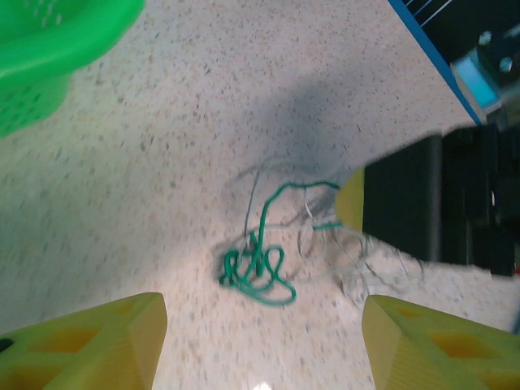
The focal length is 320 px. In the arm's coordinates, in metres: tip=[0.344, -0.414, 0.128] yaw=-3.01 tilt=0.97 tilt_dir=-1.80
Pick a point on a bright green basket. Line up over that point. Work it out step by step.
Bright green basket: pixel (51, 38)
Spot straight below the gripper: (179, 318)
Gap right in the picture ~ -0.076 m
Gap up in the picture ~ 0.085 m
Picture right, in the arm's axes = (cos(yaw), sin(yaw)) = (cos(-3.01), sin(-3.01)) = (-0.991, -0.131)
Picture up, in the arm's axes = (-sin(yaw), cos(yaw)) = (0.131, -0.991)
Move = gap right * picture right + gap up * picture up = -0.076 * (-0.991, -0.131) + 0.085 * (0.131, -0.991) = (0.086, -0.074) m
Target = tip + move = (0.344, -0.414) + (0.086, -0.074) = (0.430, -0.488) m
Distance to move = sqrt(0.086**2 + (-0.074)**2) = 0.113 m
Lined up before moving (within 0.02 m)? 0.113 >= 0.02, so no
